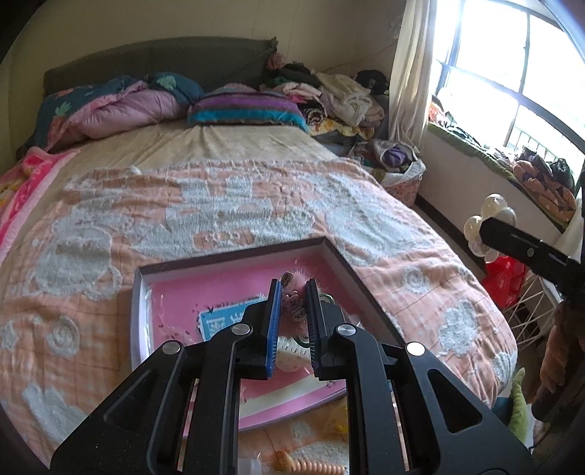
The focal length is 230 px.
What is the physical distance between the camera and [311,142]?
900 millimetres

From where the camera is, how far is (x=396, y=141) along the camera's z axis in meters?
1.512

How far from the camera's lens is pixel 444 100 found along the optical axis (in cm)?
155.1

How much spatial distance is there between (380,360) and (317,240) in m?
0.310

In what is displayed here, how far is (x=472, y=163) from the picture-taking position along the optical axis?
3.808 feet

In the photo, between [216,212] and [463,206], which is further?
[463,206]

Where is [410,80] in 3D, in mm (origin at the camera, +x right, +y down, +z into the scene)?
(931, -1196, 1284)

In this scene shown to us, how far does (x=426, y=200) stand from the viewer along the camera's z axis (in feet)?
5.257

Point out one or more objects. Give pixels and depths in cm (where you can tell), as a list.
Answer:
- pink tray (234, 256): 31.9 cm
- small pink fuzzy hair clip (293, 305): 12.5 cm
- orange spiral tie (311, 466)

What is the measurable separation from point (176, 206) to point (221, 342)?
1.387 feet

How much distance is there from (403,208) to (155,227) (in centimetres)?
61.0

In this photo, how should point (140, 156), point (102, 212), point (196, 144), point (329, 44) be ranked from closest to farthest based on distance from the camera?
point (102, 212)
point (140, 156)
point (196, 144)
point (329, 44)

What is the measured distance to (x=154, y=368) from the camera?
0.052 metres

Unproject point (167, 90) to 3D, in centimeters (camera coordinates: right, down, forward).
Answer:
(-62.7, -71.8, 83.8)

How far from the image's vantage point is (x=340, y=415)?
0.568 feet

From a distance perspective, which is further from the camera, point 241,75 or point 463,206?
point 241,75

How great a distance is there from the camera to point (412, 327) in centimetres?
28.6

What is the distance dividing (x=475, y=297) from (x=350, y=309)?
318 mm
